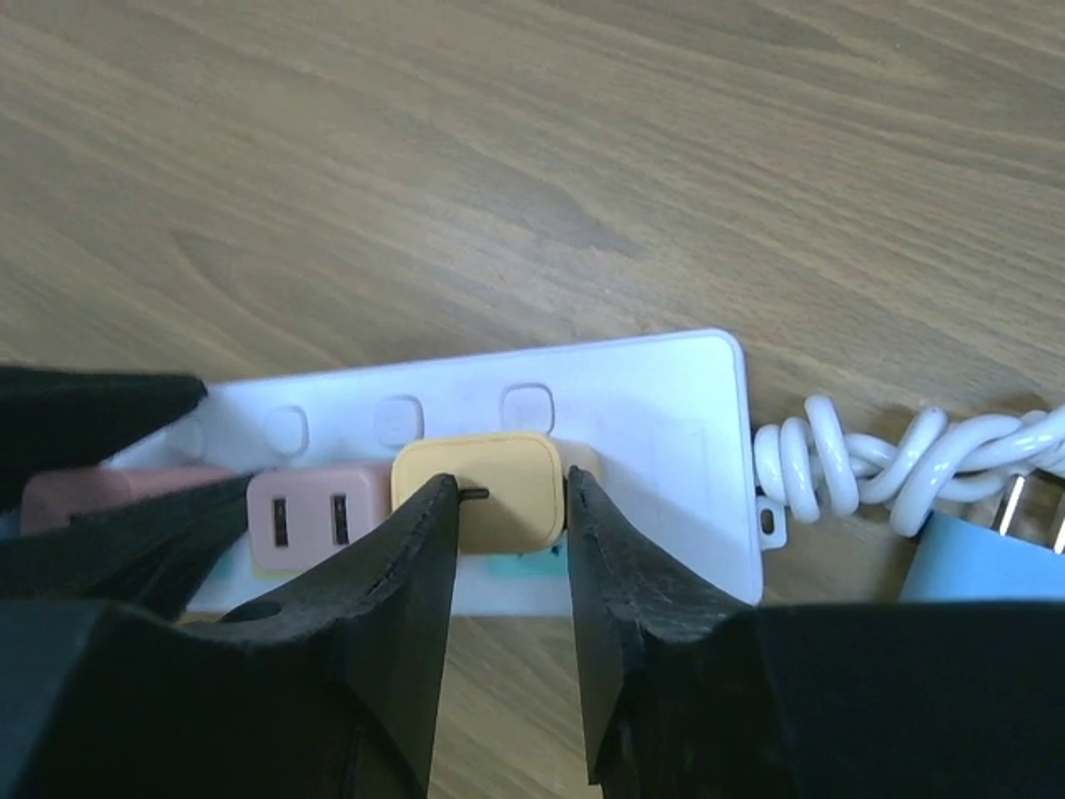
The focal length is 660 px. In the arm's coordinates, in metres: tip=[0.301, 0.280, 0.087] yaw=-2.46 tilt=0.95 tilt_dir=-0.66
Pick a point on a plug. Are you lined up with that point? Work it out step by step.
Plug: at (511, 473)
Going straight down, the gripper lands at: (512, 489)
Offset right in the image ~ 0.000 m
Offset up in the image ~ 0.004 m
Image right, in the arm's axes = (cos(yaw), sin(yaw)) = (cos(-2.46), sin(-2.46)) = (-0.777, -0.630)
Image up, in the arm's axes = (-sin(yaw), cos(yaw)) = (0.630, -0.777)
Move = offset right * image right + offset up * image up = 0.000 * (-0.777, -0.630) + 0.004 * (0.630, -0.777) = (0.003, -0.003) m
Goal = tip + move = (0.301, 0.280) + (0.003, -0.003) = (0.304, 0.277) m
Distance to move = sqrt(0.003**2 + (-0.003)**2) = 0.004 m
Lined up (within 0.02 m)? 0.004 < 0.02, so yes
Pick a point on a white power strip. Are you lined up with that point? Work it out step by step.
White power strip: at (656, 403)
Going straight down, the gripper lands at: (512, 489)
Offset right in the image ~ 0.027 m
Offset up in the image ~ 0.021 m
Image right, in the arm's axes = (cos(yaw), sin(yaw)) = (cos(-2.46), sin(-2.46)) = (-0.777, -0.630)
Image up, in the arm's axes = (-sin(yaw), cos(yaw)) = (0.630, -0.777)
Move = offset right * image right + offset up * image up = 0.027 * (-0.777, -0.630) + 0.021 * (0.630, -0.777) = (-0.008, -0.033) m
Goal = tip + move = (0.301, 0.280) + (-0.008, -0.033) = (0.293, 0.247) m
Distance to move = sqrt((-0.008)**2 + (-0.033)**2) = 0.034 m
Lined up (within 0.02 m)? 0.034 >= 0.02, so no
